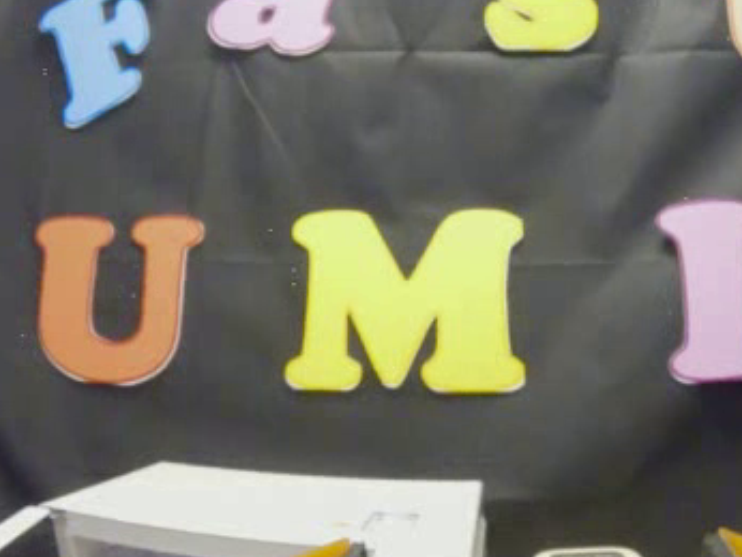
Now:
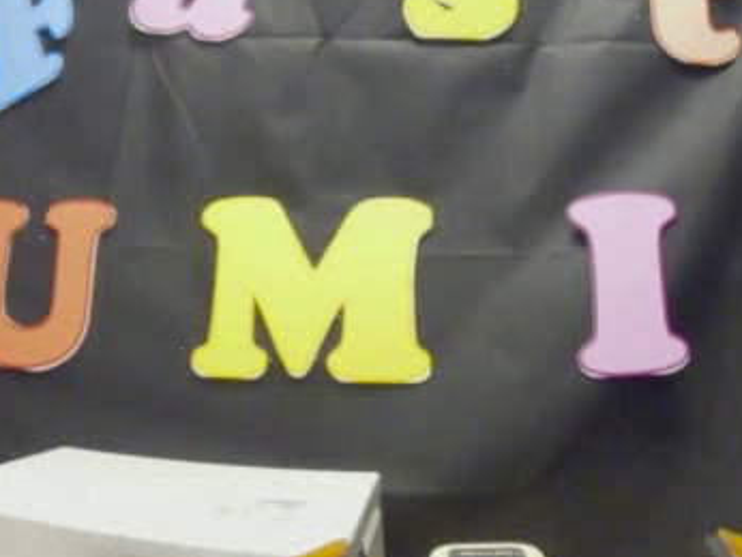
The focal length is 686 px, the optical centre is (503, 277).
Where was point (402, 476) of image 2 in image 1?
[502, 484]
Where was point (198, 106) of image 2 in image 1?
[283, 120]
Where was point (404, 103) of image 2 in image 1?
[490, 115]
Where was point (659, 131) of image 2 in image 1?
[741, 139]
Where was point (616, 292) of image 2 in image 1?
[705, 299]
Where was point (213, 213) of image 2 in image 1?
[303, 227]
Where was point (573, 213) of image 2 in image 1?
[662, 221]
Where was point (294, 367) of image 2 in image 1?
[389, 378]
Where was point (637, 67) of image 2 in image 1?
[718, 75]
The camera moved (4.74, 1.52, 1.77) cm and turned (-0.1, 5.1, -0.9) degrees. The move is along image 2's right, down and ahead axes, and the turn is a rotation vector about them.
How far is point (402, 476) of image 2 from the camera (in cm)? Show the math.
Same point in image 1: (502, 484)
Lens distortion: too large to triangulate
Estimated depth ≈ 96.0 cm
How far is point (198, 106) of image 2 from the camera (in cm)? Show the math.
Same point in image 1: (283, 120)
Lens distortion: too large to triangulate
Estimated depth ≈ 101.0 cm
